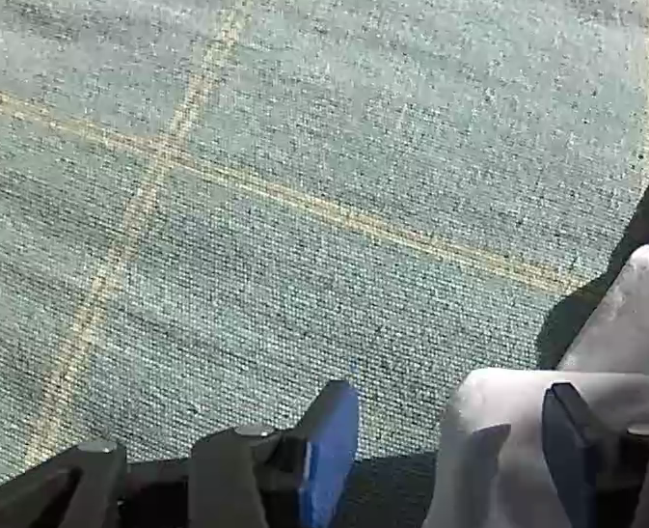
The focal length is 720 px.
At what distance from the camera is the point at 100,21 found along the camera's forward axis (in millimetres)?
243

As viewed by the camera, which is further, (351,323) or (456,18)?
(456,18)

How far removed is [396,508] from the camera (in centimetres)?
19.0

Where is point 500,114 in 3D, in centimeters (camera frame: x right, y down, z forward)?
(5.8, -5.0, 23.3)

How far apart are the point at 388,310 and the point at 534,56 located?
0.109 meters

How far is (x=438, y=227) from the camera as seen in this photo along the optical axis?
0.219 m

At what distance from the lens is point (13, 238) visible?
0.214 metres

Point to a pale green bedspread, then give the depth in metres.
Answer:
(148,117), 0.230 metres

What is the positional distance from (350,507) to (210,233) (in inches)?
3.52

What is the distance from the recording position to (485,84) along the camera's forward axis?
23.7cm

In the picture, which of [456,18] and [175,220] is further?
[456,18]

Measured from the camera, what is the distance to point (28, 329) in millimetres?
205

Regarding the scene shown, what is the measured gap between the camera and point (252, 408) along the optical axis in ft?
0.654

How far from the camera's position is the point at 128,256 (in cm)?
21.3

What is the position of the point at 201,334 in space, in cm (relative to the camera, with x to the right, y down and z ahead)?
(-3.6, 2.0, 20.6)

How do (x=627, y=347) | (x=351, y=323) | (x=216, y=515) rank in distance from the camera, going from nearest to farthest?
1. (x=216, y=515)
2. (x=627, y=347)
3. (x=351, y=323)

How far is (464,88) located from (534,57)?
3.1 centimetres

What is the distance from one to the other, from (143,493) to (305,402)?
0.350ft
